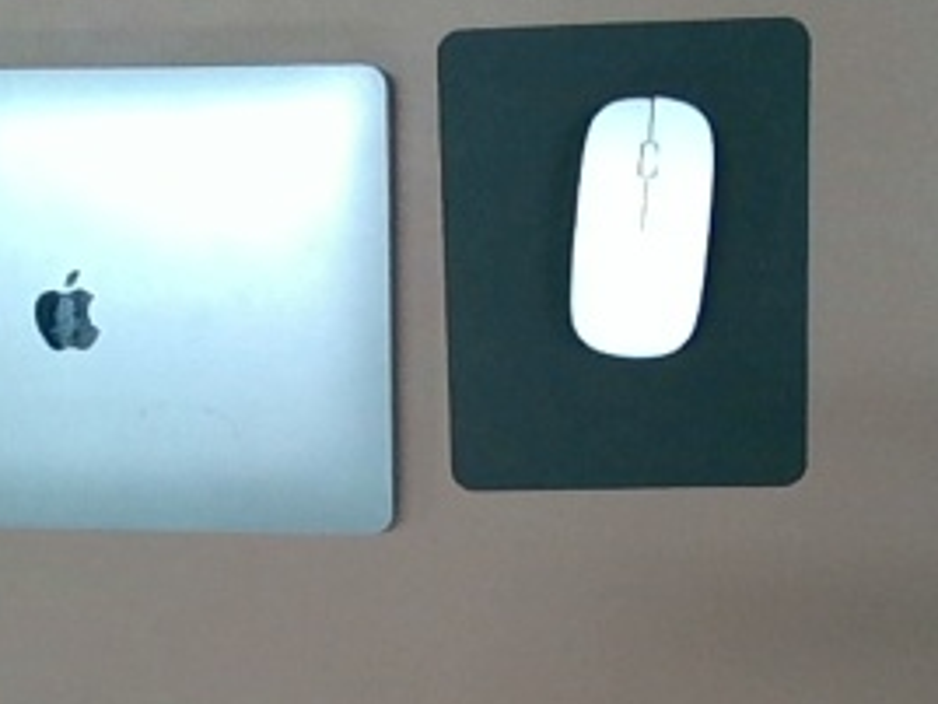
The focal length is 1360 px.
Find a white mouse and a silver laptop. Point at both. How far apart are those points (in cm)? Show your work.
White mouse: at (645, 162), depth ≈ 59.4 cm
Silver laptop: at (85, 295), depth ≈ 62.7 cm
Gap across the image ≈ 26.1 cm
Depth gap = 62.7 - 59.4 = 3.3 cm
Distance = √(gap across the image² + depth gap²) = √(26.1² + 3.3²) = 26.3 cm
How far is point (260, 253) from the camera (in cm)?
61.7
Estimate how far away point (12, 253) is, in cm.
62.6
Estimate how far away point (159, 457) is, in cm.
64.0
